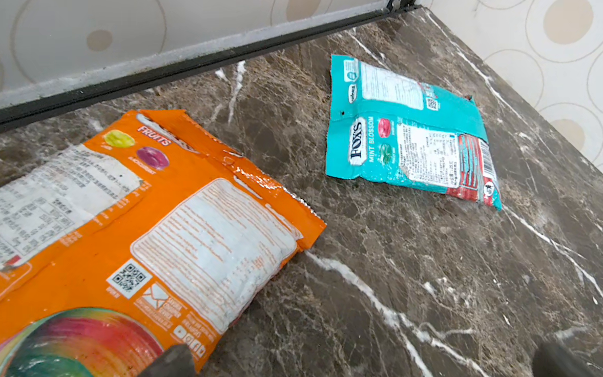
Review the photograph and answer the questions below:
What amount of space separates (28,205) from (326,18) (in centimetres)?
39.4

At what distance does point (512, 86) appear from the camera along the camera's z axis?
48.0cm

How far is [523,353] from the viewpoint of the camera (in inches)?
9.21

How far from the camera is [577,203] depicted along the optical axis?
0.352 m

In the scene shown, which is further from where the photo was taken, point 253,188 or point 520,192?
point 520,192

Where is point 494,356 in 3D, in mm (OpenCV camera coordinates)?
(135, 110, 227)

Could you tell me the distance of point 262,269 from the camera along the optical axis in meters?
0.187

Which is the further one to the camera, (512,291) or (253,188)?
(512,291)

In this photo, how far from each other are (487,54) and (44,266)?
55.7 centimetres

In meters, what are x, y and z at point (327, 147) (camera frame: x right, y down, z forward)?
(0.023, -0.032, 0.281)

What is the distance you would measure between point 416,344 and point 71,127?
0.798 feet

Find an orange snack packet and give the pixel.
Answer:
[89, 245]

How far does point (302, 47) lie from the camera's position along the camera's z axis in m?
0.337

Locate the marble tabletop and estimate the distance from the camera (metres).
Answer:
[407,342], 0.216 metres

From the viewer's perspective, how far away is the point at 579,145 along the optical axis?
44.6 cm

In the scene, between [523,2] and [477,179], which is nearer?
[477,179]

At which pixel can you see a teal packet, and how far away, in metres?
(407, 129), 0.284 metres

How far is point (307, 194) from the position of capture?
0.252 meters

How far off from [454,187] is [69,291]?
0.250 metres

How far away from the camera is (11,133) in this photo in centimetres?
21.8
